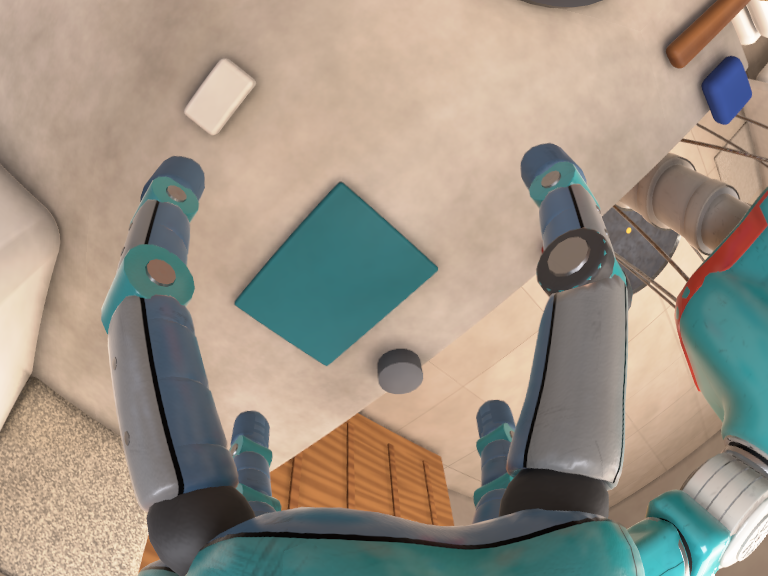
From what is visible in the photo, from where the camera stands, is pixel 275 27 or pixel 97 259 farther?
pixel 97 259

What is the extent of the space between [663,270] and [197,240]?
1.838 meters

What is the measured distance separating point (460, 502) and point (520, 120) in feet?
8.180

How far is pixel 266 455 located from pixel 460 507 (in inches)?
98.32

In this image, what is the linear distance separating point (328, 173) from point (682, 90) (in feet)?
1.174

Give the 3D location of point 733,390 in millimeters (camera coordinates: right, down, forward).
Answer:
(345, 101, 252)

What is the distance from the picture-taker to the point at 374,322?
0.367 meters

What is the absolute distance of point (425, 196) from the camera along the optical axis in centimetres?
31.2

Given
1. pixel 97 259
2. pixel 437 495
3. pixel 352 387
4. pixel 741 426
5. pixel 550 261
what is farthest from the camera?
pixel 437 495

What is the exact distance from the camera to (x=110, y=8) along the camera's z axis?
197 millimetres

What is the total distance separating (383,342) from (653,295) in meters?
1.698

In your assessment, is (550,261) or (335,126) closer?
(550,261)

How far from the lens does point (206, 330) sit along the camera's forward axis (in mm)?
371

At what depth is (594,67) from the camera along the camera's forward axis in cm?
25.3

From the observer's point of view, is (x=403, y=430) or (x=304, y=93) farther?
(x=403, y=430)

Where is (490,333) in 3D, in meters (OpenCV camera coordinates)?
(0.443, 0.189, 1.532)

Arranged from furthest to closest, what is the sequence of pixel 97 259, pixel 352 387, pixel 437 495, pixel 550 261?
1. pixel 437 495
2. pixel 352 387
3. pixel 97 259
4. pixel 550 261

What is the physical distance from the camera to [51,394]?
1.346 feet

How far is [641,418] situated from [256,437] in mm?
2742

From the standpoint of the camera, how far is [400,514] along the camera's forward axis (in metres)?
1.404

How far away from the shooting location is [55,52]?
204 mm

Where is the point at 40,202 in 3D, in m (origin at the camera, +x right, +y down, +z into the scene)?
(-0.360, -0.090, 0.276)

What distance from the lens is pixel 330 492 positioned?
48.88 inches
